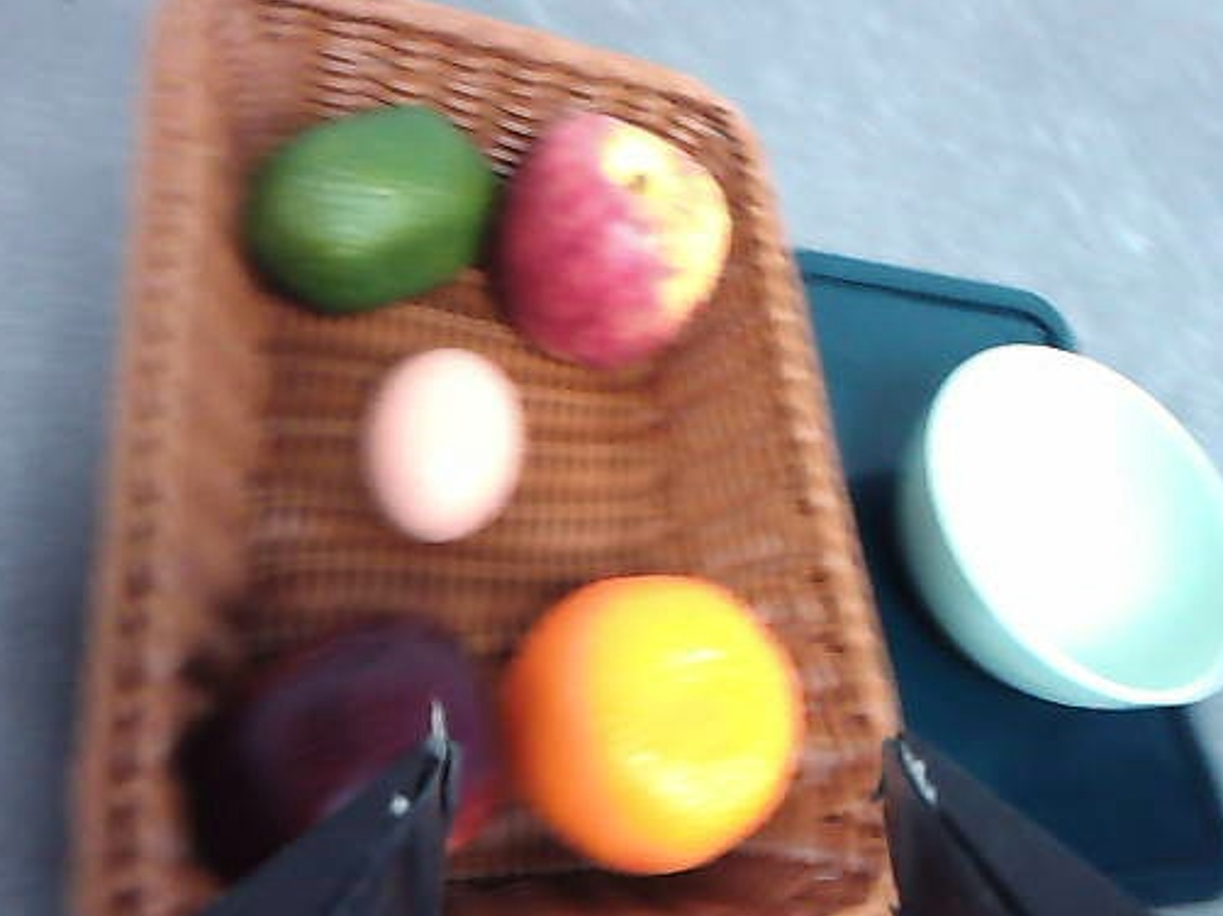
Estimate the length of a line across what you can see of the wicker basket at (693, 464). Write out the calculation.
True size ≈ 20.0 cm
Endpoints: (111, 480), (856, 546)
Size in pixels = √((856 - 111)² + (546 - 480)²) = 748 px
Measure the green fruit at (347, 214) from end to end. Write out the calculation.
True size ≈ 7.5 cm
Endpoints: (248, 248), (488, 168)
Size in pixels = √((488 - 248)² + (248 - 168)²) = 253 px
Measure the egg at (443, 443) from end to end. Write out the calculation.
True size ≈ 5.6 cm
Endpoints: (443, 349), (443, 542)
Size in pixels = 542 - 349 = 193 px
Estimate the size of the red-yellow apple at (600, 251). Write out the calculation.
True size ≈ 7.6 cm
Endpoints: (538, 344), (671, 146)
Size in pixels = √((671 - 538)² + (344 - 146)²) = 239 px
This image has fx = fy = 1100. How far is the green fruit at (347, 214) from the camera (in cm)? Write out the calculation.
Depth = focal length · true size / size in pixels = 1100 · 7.5 / 253 = 32.6 cm
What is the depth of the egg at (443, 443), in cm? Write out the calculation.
Depth = focal length · true size / size in pixels = 1100 · 5.6 / 193 = 31.9 cm
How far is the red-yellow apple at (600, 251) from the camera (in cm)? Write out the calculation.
Depth = focal length · true size / size in pixels = 1100 · 7.6 / 239 = 35.0 cm
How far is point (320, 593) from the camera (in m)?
0.312
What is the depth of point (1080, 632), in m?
0.423
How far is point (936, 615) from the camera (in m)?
0.390
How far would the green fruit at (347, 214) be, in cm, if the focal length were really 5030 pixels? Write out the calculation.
Depth = focal length · true size / size in pixels = 5030 · 7.5 / 253 = 149.1 cm
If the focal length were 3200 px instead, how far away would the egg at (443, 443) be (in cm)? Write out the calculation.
Depth = focal length · true size / size in pixels = 3200 · 5.6 / 193 = 92.8 cm
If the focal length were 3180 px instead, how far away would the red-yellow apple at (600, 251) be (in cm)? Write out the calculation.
Depth = focal length · true size / size in pixels = 3180 · 7.6 / 239 = 101.1 cm
